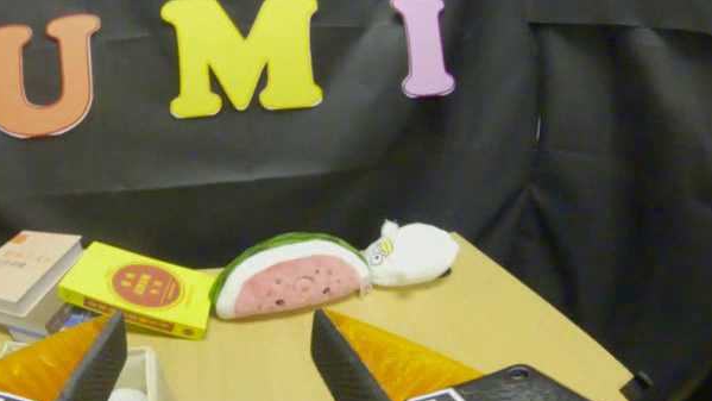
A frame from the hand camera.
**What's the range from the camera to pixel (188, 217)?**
833 mm

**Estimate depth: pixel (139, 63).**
680 mm

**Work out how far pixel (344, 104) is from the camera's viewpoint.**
894 mm

